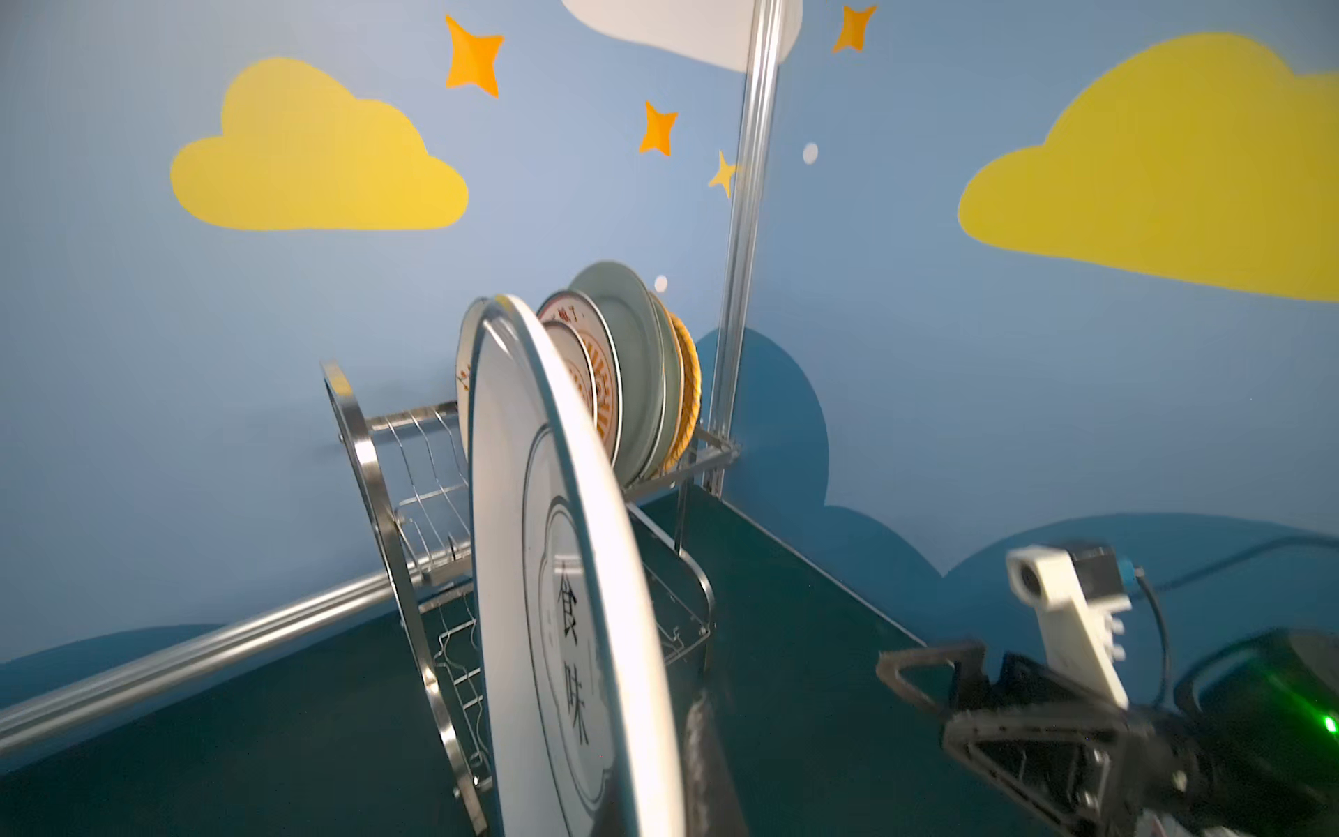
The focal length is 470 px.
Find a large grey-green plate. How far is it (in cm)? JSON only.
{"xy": [607, 280], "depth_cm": 43.5}
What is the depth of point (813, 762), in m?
0.538
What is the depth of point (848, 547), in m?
0.823
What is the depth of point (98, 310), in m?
0.404
